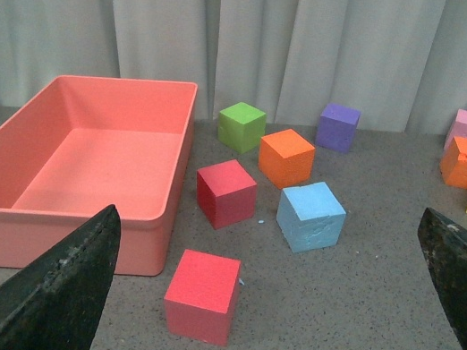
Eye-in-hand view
Prompt: What side-to-side motion aligns the claw with the cracked block @ (310, 216) in centimetres? Digits only. Use signs: + is right.
Response: 8.1

Prompt: Suppose you drive the end effector forward by 10cm. Would you still come up short of the cracked block @ (310, 216)? (Y/N)
Response: Y

